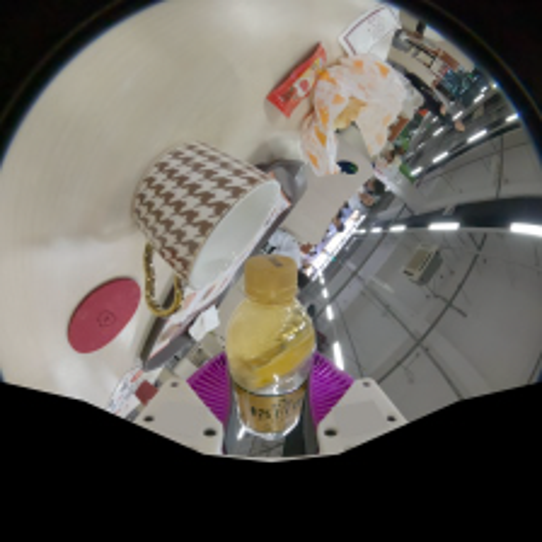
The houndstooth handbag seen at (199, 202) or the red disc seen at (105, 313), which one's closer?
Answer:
The houndstooth handbag.
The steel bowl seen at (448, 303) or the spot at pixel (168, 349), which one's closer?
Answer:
The spot at pixel (168, 349).
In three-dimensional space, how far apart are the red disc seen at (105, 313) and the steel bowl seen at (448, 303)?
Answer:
Approx. 432.4 cm.
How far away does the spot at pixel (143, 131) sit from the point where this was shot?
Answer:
Approx. 6.7 cm.
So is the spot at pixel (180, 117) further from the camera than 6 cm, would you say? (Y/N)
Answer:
Y.
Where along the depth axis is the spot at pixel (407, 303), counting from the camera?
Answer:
Approx. 392.1 cm.
